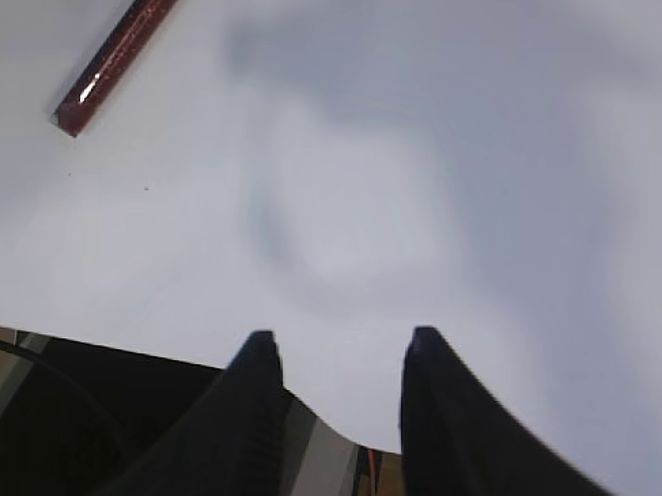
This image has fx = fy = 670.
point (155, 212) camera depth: 32.2 cm
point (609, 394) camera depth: 31.7 cm
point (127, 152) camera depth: 31.8 cm
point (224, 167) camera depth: 31.5 cm
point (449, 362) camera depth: 10.3 cm
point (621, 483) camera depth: 32.3 cm
